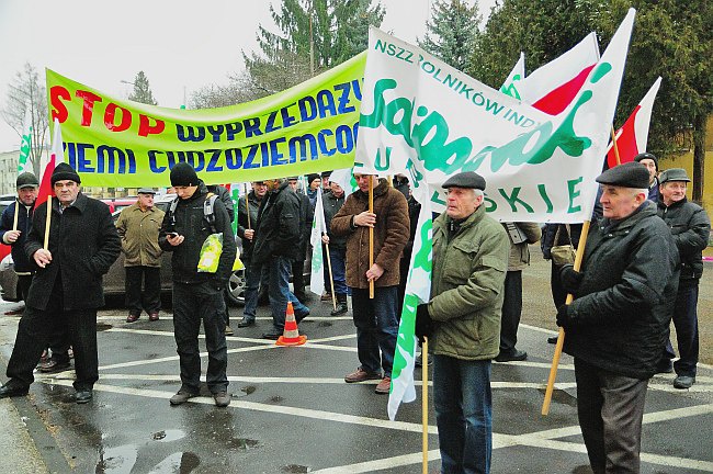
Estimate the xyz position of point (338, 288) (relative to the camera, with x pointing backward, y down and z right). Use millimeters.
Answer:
(-10094, 756, -268)

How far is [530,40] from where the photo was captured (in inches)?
909

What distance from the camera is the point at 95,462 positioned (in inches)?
181

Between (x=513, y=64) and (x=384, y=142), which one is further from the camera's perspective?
(x=513, y=64)

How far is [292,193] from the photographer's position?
8109mm

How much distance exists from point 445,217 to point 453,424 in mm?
1230

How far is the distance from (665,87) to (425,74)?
16971mm

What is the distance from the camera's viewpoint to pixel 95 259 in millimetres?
5969

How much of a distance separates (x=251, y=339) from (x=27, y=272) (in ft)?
8.46

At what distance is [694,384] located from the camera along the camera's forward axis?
606 centimetres

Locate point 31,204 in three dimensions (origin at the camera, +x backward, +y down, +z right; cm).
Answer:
(-726, -34, -347)

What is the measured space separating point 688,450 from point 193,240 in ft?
13.5

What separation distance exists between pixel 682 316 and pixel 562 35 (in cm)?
1930

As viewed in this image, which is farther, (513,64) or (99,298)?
(513,64)

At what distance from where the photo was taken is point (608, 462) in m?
3.64

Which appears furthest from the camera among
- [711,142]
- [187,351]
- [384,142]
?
[711,142]

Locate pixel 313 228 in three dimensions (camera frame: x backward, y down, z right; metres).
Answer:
(-10.02, -0.12, -0.64)

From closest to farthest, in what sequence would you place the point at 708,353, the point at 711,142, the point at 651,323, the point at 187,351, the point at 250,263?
the point at 651,323, the point at 187,351, the point at 708,353, the point at 250,263, the point at 711,142

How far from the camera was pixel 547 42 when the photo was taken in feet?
77.2

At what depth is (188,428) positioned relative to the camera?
5.21 m

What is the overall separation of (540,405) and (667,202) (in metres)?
2.15

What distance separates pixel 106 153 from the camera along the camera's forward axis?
620cm

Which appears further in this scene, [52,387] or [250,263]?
[250,263]
